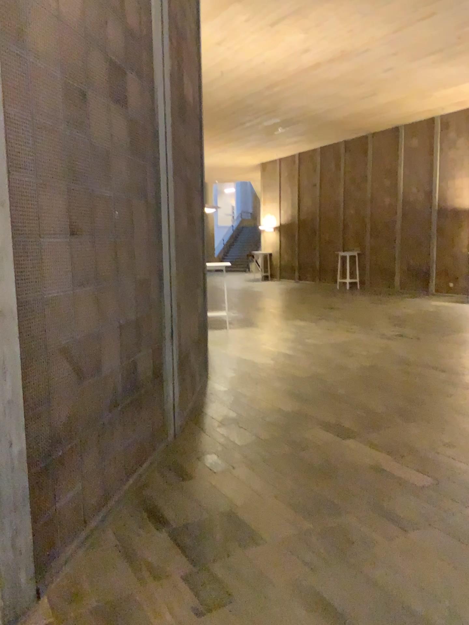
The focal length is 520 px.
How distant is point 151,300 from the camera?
3598 millimetres

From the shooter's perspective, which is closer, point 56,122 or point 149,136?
point 56,122

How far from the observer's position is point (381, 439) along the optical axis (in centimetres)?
405

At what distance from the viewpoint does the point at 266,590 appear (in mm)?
2303

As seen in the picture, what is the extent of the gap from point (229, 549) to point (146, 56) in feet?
9.97

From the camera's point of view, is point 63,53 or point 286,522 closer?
point 63,53

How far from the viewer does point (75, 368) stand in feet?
8.47

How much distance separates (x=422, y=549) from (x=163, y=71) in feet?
11.3

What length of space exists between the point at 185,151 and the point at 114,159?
140 cm

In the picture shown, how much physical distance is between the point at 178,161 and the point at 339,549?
9.86 ft

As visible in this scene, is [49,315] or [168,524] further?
[168,524]

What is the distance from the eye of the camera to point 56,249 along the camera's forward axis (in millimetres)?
2385

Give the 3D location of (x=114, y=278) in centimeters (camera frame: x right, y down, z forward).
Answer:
(-69, -16, 301)

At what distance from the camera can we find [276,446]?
3951 millimetres

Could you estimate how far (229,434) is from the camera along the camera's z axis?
166 inches

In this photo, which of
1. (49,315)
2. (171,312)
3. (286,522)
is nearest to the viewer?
(49,315)

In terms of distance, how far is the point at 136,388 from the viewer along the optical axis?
11.0ft

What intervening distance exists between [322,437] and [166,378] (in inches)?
52.4

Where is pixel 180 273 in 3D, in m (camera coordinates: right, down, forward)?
(-0.43, -0.26, 4.25)

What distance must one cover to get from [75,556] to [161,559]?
16.6 inches

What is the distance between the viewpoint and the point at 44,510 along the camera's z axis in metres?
2.34

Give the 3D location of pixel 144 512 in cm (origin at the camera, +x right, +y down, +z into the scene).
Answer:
(-52, 119, 299)

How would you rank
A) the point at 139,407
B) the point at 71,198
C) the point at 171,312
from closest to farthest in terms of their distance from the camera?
the point at 71,198, the point at 139,407, the point at 171,312
